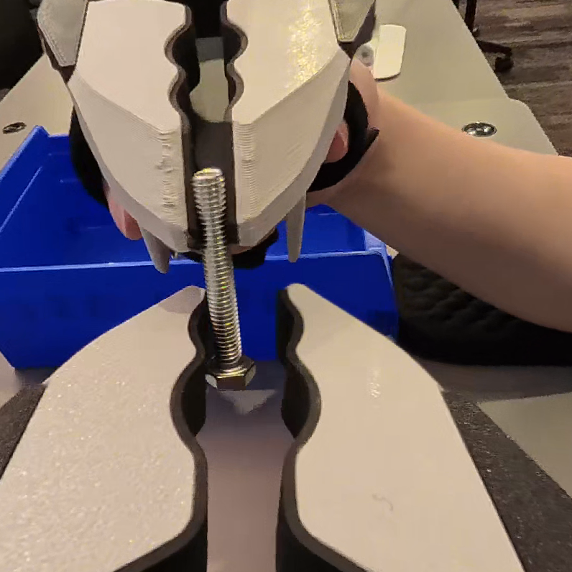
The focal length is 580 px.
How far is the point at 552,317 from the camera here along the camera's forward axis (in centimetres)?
36.3

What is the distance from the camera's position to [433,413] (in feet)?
0.299

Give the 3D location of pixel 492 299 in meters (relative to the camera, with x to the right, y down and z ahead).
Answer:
(0.123, 0.011, 0.359)

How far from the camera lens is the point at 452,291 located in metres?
0.432

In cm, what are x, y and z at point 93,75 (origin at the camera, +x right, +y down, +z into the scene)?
(-4.2, -4.5, 12.8)

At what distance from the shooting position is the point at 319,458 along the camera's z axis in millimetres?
81

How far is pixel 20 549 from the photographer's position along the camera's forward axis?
2.53 inches

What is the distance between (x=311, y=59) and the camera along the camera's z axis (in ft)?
0.422

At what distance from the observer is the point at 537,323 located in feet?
1.225

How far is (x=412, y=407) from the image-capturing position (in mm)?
92

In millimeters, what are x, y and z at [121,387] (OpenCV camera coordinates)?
(-27, 17, 92)

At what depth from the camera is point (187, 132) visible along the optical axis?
0.361 ft
